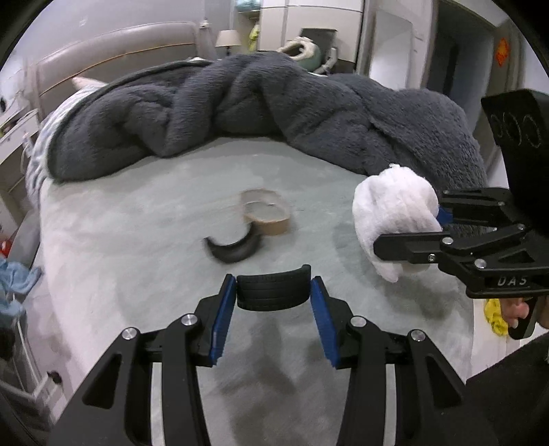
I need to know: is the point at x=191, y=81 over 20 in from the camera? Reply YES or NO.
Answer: NO
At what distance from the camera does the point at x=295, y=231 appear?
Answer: I'd say 21.1 cm.
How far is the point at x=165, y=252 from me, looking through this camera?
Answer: Around 18.3 cm.
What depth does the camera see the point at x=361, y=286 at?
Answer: It's 16.9 cm away.
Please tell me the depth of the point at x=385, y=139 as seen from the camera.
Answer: It's 25.3 cm away.
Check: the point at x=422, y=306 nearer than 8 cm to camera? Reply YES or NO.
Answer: NO
